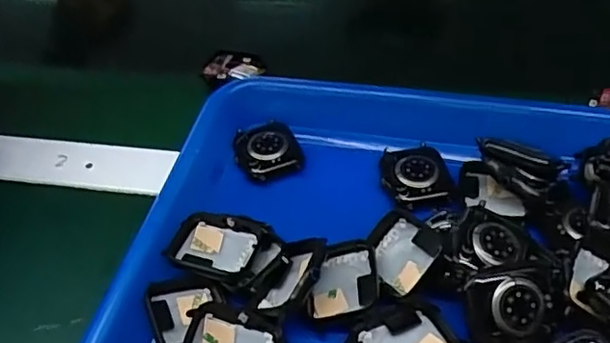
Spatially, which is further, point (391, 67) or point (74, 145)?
point (391, 67)

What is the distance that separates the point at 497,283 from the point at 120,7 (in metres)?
1.291

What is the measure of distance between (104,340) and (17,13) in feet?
3.542

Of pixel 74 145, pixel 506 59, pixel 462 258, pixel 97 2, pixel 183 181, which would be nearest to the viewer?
pixel 462 258

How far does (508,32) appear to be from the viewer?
3.739 feet

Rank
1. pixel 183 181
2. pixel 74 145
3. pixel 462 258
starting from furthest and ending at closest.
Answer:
pixel 74 145, pixel 183 181, pixel 462 258

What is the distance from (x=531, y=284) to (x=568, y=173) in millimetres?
96

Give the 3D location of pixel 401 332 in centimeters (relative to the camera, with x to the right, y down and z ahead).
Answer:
(4.4, 7.5, 27.4)

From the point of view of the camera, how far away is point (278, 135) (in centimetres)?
35.3

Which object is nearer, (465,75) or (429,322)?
(429,322)

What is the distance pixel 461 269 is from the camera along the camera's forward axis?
0.268m

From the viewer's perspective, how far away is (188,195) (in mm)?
319

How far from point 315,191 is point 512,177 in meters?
0.110

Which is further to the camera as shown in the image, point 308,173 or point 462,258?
point 308,173

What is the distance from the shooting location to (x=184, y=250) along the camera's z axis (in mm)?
297

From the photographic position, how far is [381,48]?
3.982ft

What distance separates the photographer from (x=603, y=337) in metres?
0.255

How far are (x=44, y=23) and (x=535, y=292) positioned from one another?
4.079 ft

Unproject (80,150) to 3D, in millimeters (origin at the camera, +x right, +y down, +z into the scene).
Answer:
(-153, -14, 404)

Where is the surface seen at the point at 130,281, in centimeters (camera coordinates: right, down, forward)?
(-8.1, 5.1, 27.5)

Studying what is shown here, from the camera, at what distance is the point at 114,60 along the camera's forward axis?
1334 millimetres

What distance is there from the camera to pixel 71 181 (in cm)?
39.9

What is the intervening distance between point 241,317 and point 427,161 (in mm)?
138
